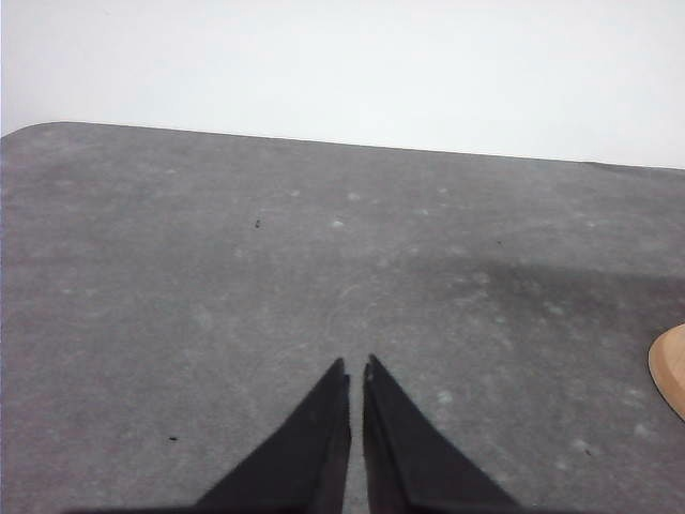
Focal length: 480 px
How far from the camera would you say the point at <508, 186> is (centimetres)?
Roughly 62.5 cm from the viewpoint.
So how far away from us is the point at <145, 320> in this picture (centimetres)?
It's 33.1 cm away.
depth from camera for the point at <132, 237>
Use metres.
0.427 m or so.
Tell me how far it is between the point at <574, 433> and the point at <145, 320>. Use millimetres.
Estimated: 278 mm.
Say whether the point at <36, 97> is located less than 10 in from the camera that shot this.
No
